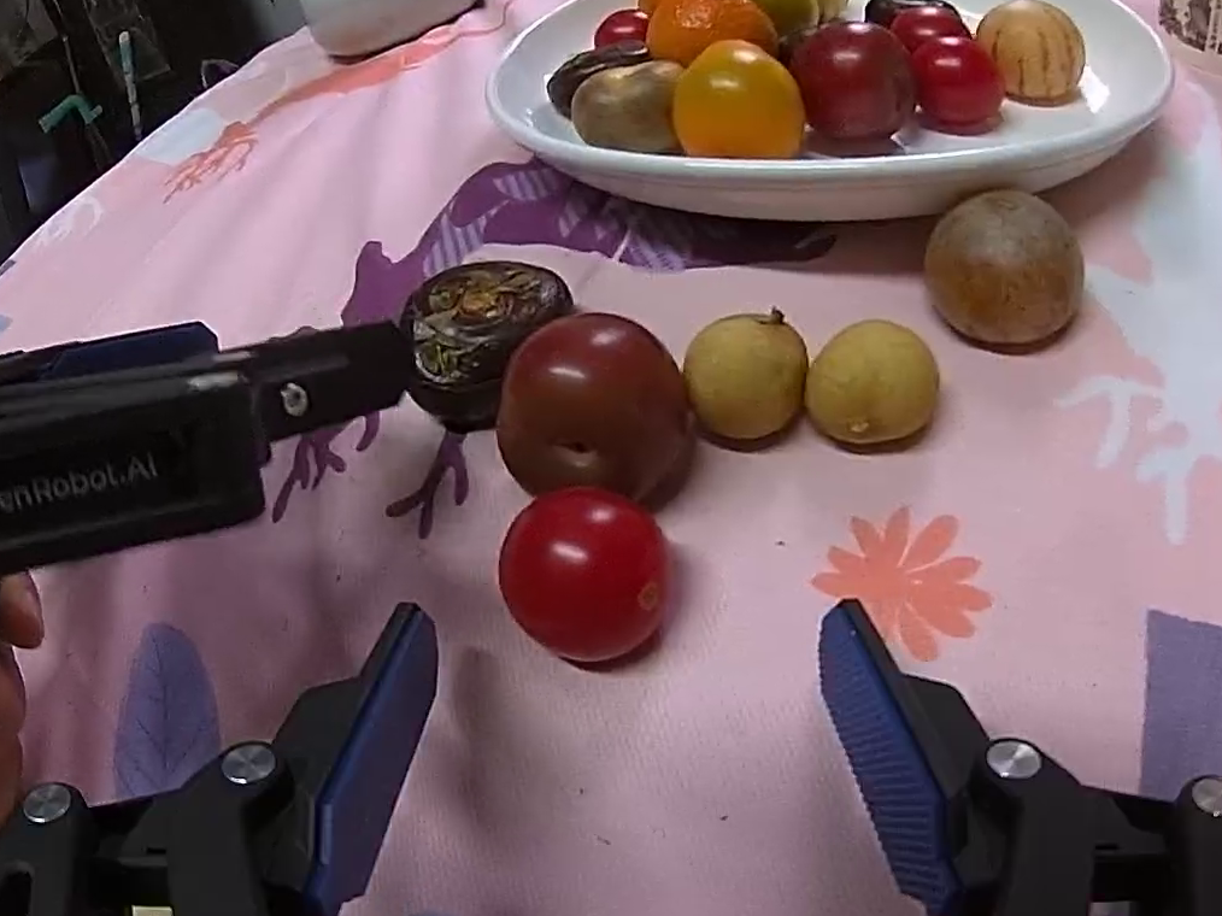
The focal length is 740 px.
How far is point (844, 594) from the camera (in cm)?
13.1
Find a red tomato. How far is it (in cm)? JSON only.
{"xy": [583, 571], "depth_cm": 11.9}
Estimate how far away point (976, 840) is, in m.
0.07
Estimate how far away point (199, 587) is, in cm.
16.7
